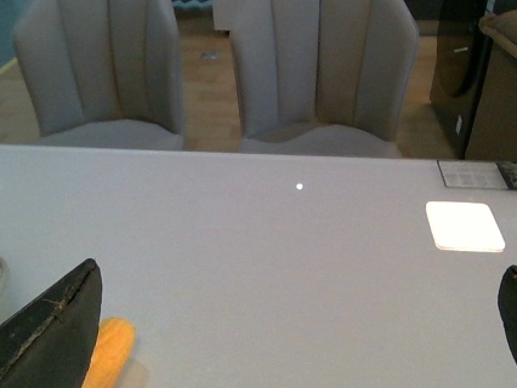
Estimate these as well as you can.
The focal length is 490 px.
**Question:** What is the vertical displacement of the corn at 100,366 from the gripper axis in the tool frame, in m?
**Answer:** 0.293 m down

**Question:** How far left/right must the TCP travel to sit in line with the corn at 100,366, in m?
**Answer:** 0.150 m to the left

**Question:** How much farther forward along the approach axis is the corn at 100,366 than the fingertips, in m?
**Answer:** around 0.206 m

